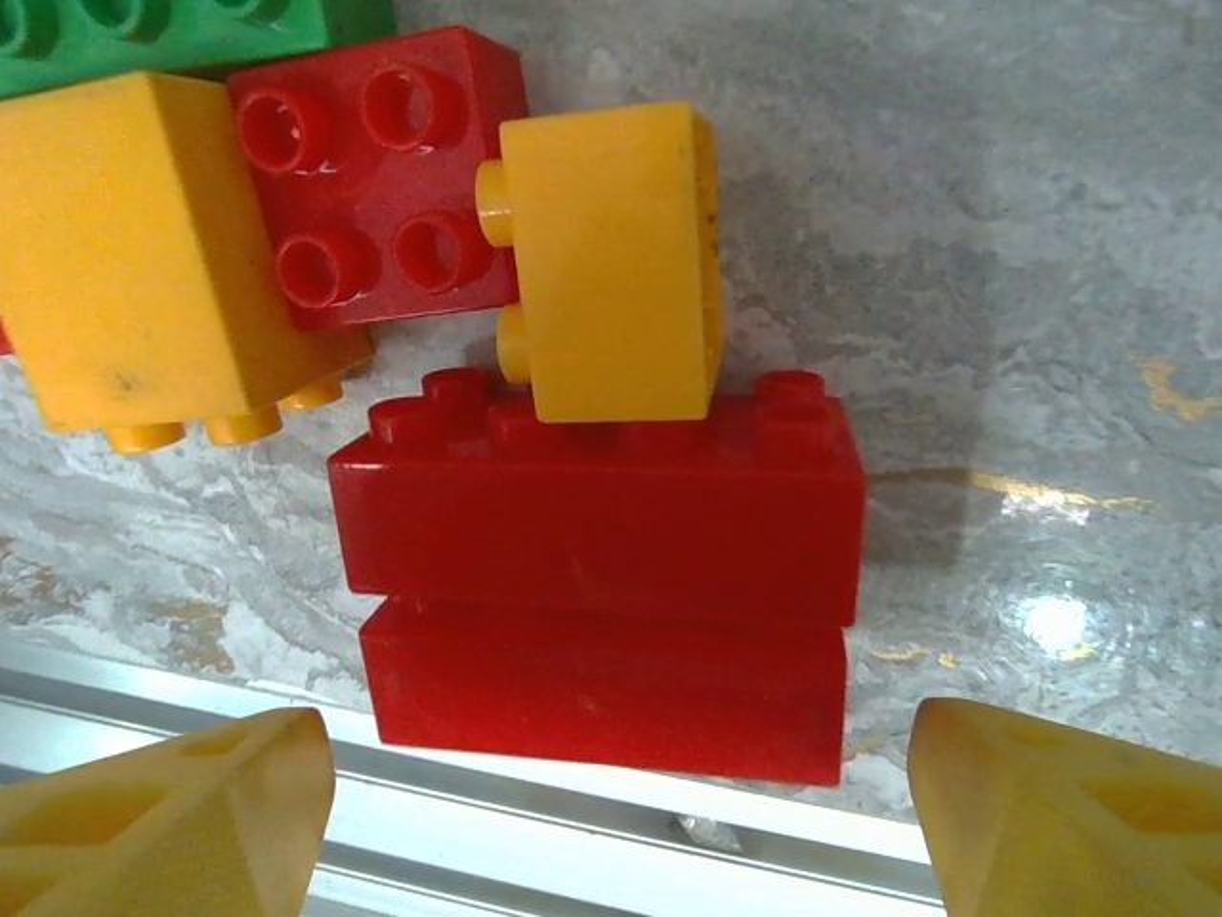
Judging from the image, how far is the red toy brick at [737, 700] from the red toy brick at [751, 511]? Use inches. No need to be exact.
1
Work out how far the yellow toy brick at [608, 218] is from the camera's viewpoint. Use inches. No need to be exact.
3
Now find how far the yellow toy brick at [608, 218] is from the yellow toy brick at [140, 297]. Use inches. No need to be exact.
2
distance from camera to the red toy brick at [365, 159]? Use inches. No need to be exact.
3
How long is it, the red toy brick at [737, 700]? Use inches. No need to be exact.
2
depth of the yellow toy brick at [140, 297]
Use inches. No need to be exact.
3
